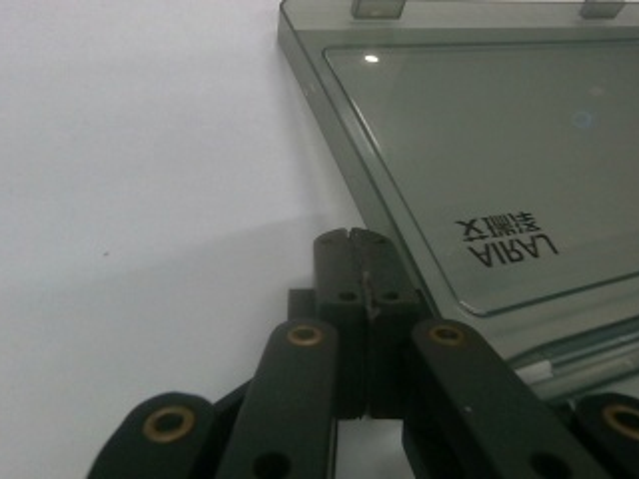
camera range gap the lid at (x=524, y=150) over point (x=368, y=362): 77 millimetres.
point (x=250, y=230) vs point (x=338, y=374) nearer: Point (x=338, y=374).
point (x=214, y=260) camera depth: 113 millimetres.
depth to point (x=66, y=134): 118 millimetres.
